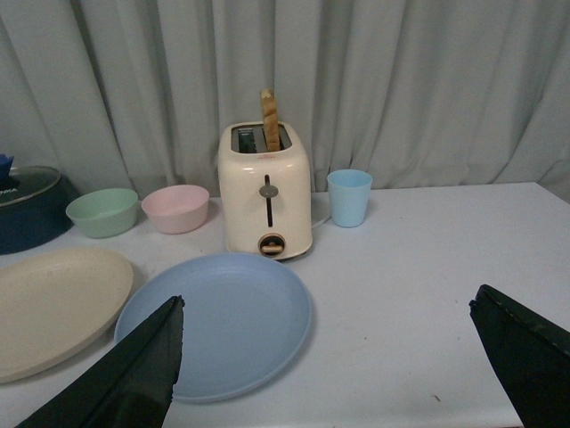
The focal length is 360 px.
What's the distance to point (234,171) from the camera position, in centimetres? Answer in JSON. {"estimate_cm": 47.0}
What's the distance to point (502,99) from the camera position, in centimetres? Answer in JSON. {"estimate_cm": 65.1}
What's the distance to point (186,84) from the camera position, in centimetres? Answer in JSON. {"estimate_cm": 58.7}
What's the distance to point (369,289) from the camera position, in centimetres? Answer in JSON. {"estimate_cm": 48.5}
